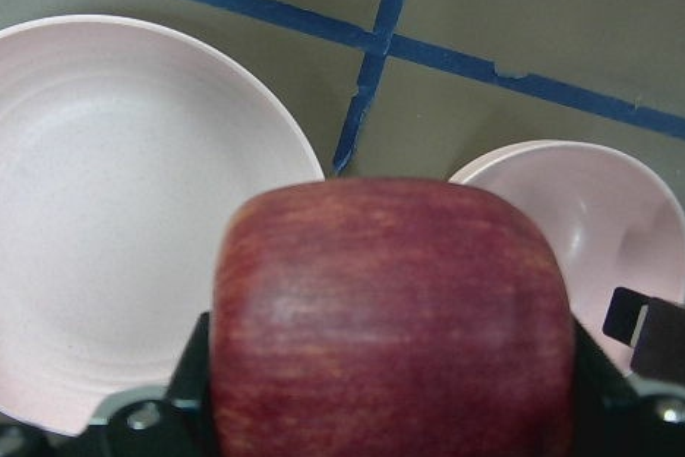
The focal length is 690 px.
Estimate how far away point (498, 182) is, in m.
0.315
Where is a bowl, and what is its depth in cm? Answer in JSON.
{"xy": [68, 167], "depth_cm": 31.3}
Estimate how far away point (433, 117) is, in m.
0.320
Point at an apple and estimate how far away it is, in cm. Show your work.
Position in the image: (392, 327)
Edge pixels: (211, 355), (573, 355)
Span in the image = 573 - 211 = 362 px
True span ~ 6.6 cm
Distance = focal length * true span / span in the image = 690 * 6.6 / 362 = 12.6 cm
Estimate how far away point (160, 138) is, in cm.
31.1
